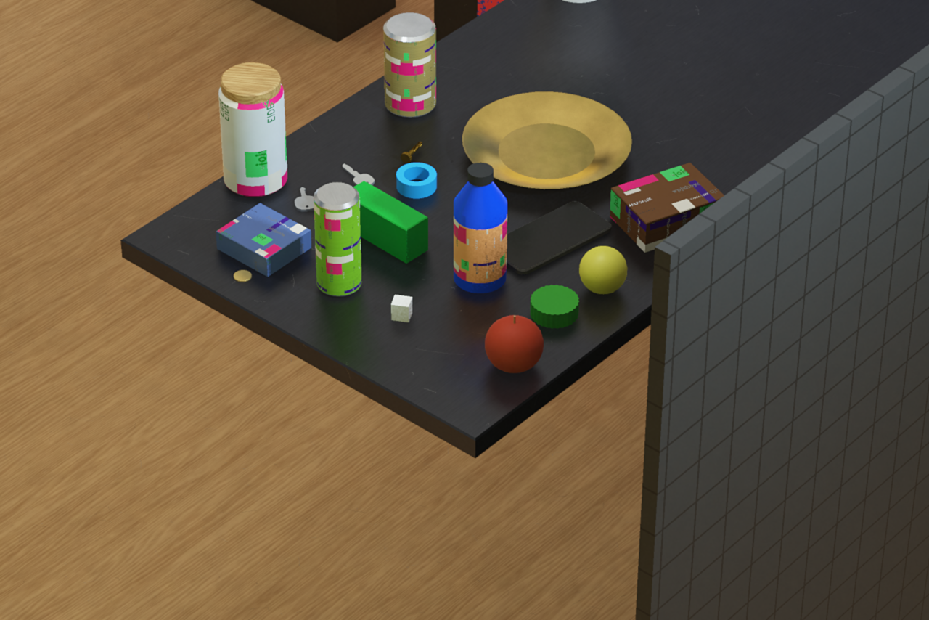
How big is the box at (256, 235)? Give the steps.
Real span ≈ 9.3 cm
Edge pixels: (230, 221), (296, 257)
Apparent span = √((296 - 230)² + (257 - 221)²) = 75 px
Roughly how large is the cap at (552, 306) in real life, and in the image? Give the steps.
Real span ≈ 5.6 cm
Edge pixels: (530, 306), (578, 306)
Apparent span = 578 - 530 = 48 px
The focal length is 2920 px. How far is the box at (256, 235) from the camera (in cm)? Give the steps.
Depth = focal length × real span / apparent span = 2920 × 9.3 / 75 = 362.1 cm
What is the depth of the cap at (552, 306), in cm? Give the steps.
Depth = focal length × real span / apparent span = 2920 × 5.6 / 48 = 340.7 cm
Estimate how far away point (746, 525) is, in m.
3.259
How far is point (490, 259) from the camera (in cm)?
342.2
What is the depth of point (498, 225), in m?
3.398
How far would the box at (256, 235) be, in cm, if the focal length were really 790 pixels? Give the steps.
Depth = focal length × real span / apparent span = 790 × 9.3 / 75 = 98.0 cm
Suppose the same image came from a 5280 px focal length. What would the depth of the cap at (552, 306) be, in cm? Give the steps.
Depth = focal length × real span / apparent span = 5280 × 5.6 / 48 = 616.0 cm
